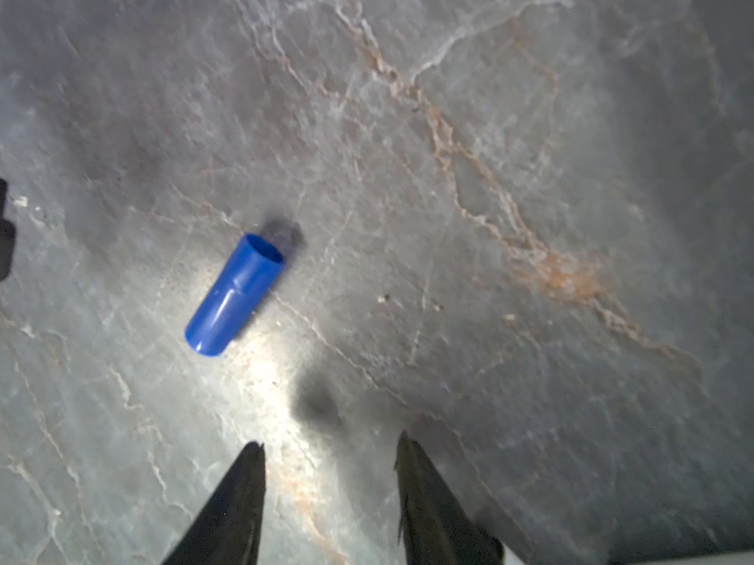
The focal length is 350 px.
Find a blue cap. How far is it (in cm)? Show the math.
Location: (253, 266)
Edge pixels: (200, 353), (269, 242)
Span in pixels = √((269 - 200)² + (353 - 242)²) = 131 px
Actual span ≈ 3.6 cm
Distance from the camera = focal length · actual span / span in pixels = 350 · 3.6 / 131 = 9.6 cm
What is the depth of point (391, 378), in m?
0.101
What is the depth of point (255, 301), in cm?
9.9
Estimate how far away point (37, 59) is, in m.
0.115
